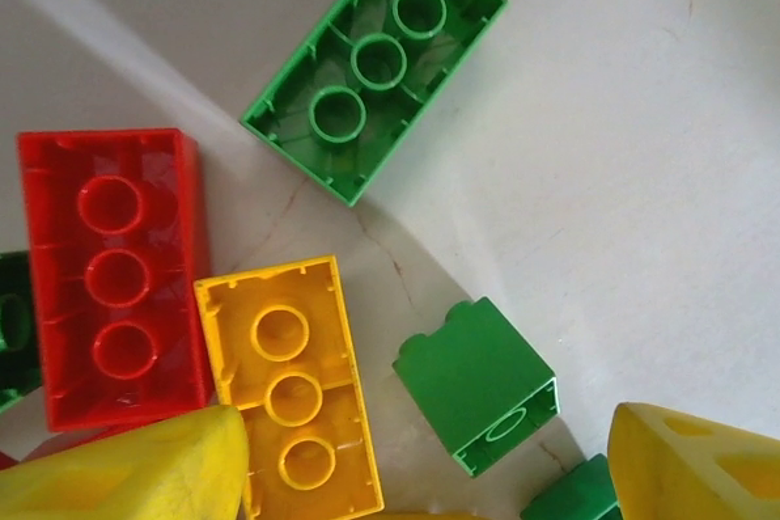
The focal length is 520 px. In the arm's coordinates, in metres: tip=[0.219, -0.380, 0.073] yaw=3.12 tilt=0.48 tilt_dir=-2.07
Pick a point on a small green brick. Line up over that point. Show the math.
Small green brick: at (478, 381)
Where the gripper would land: (389, 368)
Error right in the image ~ 0.019 m
Error up in the image ~ -0.002 m
Image right, in the arm's axes = (cos(yaw), sin(yaw)) = (cos(3.12), sin(3.12)) = (-1.000, 0.022)
Image up, in the arm's axes = (-sin(yaw), cos(yaw)) = (-0.022, -1.000)
Move = error right * image right + error up * image up = 0.019 * (-1.000, 0.022) + (-0.002) * (-0.022, -1.000) = (-0.019, 0.002) m
New position = tip + move = (0.219, -0.380) + (-0.019, 0.002) = (0.200, -0.378) m
Length of the move = sqrt((-0.019)**2 + 0.002**2) = 0.019 m
Lined up before the move (within 0.02 m)? 0.019 < 0.02, so yes
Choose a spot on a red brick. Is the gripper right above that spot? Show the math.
Red brick: at (115, 273)
Where the gripper would land: (389, 368)
Error right in the image ~ -0.063 m
Error up in the image ~ 0.028 m
Image right, in the arm's axes = (cos(yaw), sin(yaw)) = (cos(3.12), sin(3.12)) = (-1.000, 0.022)
Image up, in the arm's axes = (-sin(yaw), cos(yaw)) = (-0.022, -1.000)
Move = error right * image right + error up * image up = -0.063 * (-1.000, 0.022) + 0.028 * (-0.022, -1.000) = (0.062, -0.029) m
New position = tip + move = (0.219, -0.380) + (0.062, -0.029) = (0.281, -0.409) m
Length of the move = sqrt(0.062**2 + (-0.029)**2) = 0.068 m
Lined up (within 0.02 m)? 0.068 >= 0.02, so no
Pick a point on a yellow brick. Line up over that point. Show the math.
Yellow brick: at (291, 397)
Where the gripper would land: (389, 368)
Error right in the image ~ -0.025 m
Error up in the image ~ -0.004 m
Image right, in the arm's axes = (cos(yaw), sin(yaw)) = (cos(3.12), sin(3.12)) = (-1.000, 0.022)
Image up, in the arm's axes = (-sin(yaw), cos(yaw)) = (-0.022, -1.000)
Move = error right * image right + error up * image up = -0.025 * (-1.000, 0.022) + (-0.004) * (-0.022, -1.000) = (0.025, 0.003) m
New position = tip + move = (0.219, -0.380) + (0.025, 0.003) = (0.244, -0.377) m
Length of the move = sqrt(0.025**2 + 0.003**2) = 0.025 m
Lined up before the move (within 0.02 m)? 0.025 >= 0.02, so no
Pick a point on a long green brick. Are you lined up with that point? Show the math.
Long green brick: at (376, 63)
Where the gripper would land: (389, 368)
Error right in the image ~ -0.004 m
Error up in the image ~ 0.077 m
Image right, in the arm's axes = (cos(yaw), sin(yaw)) = (cos(3.12), sin(3.12)) = (-1.000, 0.022)
Image up, in the arm's axes = (-sin(yaw), cos(yaw)) = (-0.022, -1.000)
Move = error right * image right + error up * image up = -0.004 * (-1.000, 0.022) + 0.077 * (-0.022, -1.000) = (0.002, -0.077) m
New position = tip + move = (0.219, -0.380) + (0.002, -0.077) = (0.221, -0.457) m
Length of the move = sqrt(0.002**2 + (-0.077)**2) = 0.077 m
Lined up (within 0.02 m)? 0.077 >= 0.02, so no
